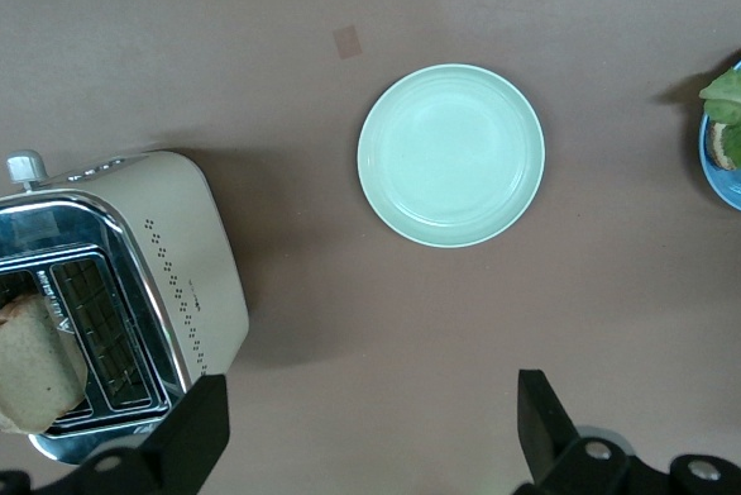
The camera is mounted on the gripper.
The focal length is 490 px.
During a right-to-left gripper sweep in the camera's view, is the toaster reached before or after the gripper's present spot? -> after
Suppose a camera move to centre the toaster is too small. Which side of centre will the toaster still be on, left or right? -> left
